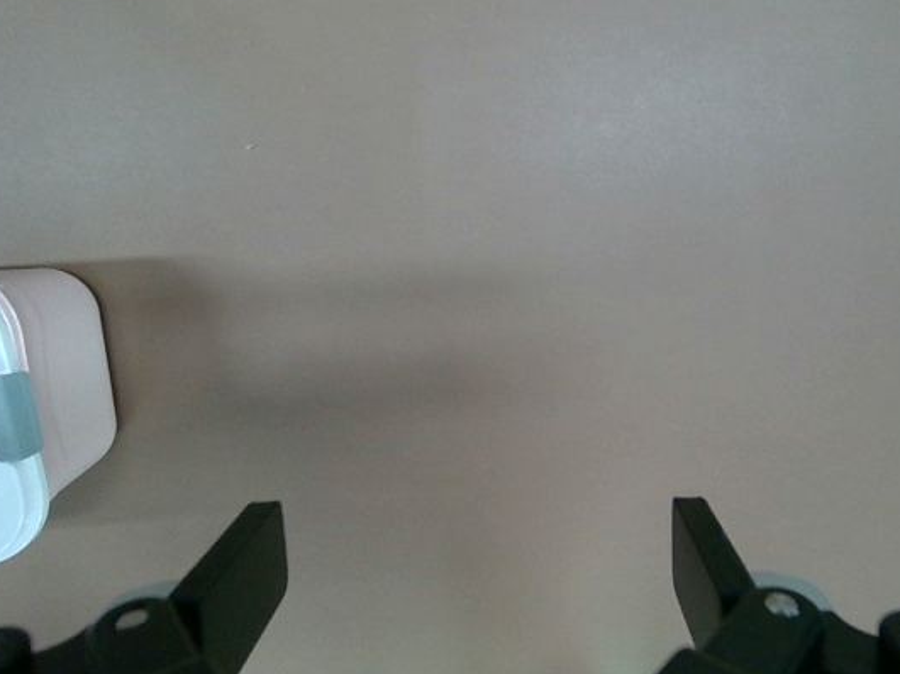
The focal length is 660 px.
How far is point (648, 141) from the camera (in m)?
0.59
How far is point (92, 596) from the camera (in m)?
0.68
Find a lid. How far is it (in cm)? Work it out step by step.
Position in the image: (12, 486)
Edge pixels: (12, 312), (12, 554)
Apparent size = 554 - 312 = 242 px
True size: about 18.6 cm
Depth = focal length * true size / apparent size = 660 * 18.6 / 242 = 50.7 cm
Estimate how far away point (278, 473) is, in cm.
64.9
